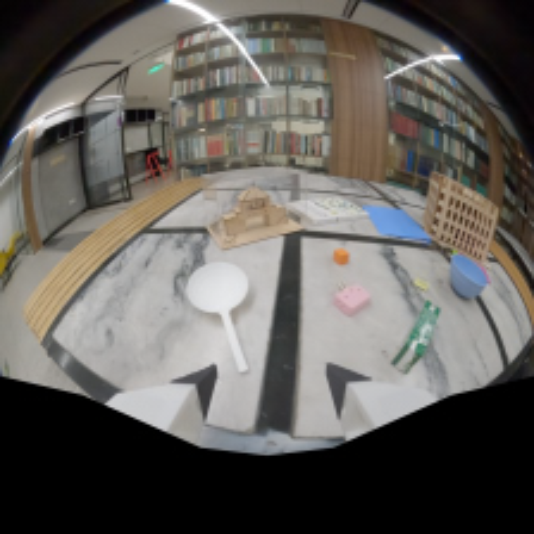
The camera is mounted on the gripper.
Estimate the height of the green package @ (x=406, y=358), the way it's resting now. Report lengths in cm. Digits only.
5.4

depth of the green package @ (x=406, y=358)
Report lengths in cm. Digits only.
25.7

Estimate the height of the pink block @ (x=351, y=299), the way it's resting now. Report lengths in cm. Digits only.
2.2

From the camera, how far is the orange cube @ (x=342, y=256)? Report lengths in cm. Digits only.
48.3

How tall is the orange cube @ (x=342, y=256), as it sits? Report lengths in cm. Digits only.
2.8

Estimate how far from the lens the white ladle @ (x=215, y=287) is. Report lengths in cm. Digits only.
39.8

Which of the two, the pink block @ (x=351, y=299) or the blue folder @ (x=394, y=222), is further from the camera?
blue folder

